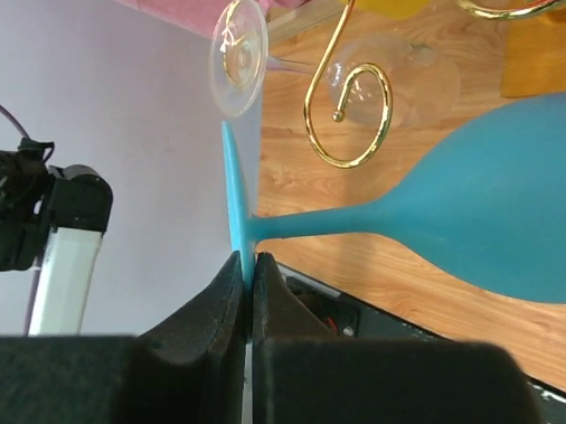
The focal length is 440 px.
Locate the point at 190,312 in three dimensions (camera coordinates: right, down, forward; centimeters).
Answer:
(-2.0, 2.1, 9.2)

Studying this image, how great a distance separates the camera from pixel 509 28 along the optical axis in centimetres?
44.9

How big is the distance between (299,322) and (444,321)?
51.7 cm

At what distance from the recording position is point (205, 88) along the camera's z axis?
905mm

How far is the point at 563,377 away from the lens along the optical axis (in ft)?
1.432

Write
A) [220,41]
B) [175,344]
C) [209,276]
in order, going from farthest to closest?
[209,276] → [220,41] → [175,344]

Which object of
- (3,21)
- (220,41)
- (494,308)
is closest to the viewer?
(220,41)

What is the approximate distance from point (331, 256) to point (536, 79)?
15.89 inches

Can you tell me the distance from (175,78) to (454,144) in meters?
0.804

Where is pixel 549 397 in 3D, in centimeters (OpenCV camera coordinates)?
(27.2, 18.9, 44.8)

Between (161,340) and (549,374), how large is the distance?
19.46 inches

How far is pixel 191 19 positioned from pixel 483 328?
52.3 cm

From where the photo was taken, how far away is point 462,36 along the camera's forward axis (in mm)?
515

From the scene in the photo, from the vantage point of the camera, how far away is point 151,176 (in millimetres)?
873

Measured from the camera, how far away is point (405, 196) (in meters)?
0.154

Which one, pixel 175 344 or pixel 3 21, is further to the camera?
pixel 3 21

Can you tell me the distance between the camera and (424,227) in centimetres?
15.0

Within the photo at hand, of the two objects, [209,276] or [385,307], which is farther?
[209,276]

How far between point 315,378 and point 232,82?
0.251 meters

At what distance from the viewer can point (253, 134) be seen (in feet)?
3.089

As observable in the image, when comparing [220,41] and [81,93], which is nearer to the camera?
[220,41]

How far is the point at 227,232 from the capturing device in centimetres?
99.1

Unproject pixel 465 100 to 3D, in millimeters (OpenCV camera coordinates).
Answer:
(216, -132, 515)
